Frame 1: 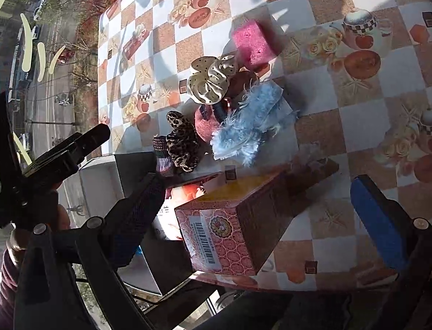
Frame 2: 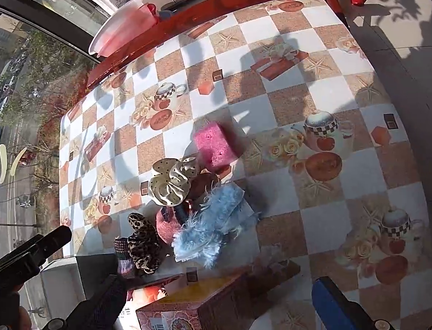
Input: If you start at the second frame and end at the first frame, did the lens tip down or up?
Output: down
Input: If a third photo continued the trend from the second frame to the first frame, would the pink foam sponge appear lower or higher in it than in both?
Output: higher
